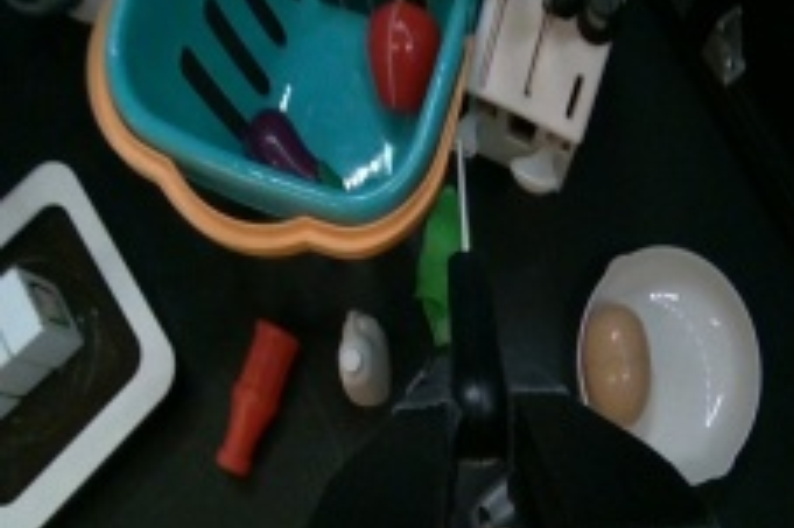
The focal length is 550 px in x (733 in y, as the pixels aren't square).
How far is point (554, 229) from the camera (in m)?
0.400
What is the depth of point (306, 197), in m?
0.270
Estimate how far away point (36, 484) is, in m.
0.328
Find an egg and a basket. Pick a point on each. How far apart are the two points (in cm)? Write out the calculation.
Egg: pixel (613, 347), depth ≈ 34.7 cm
Basket: pixel (215, 19), depth ≈ 33.1 cm
Offset in the image plane ≈ 28.9 cm
Depth offset = 34.7 − 33.1 = 1.6 cm
Total distance = √(offset in the image plane² + depth offset²) = √(28.9² + 1.6²) = 28.9 cm
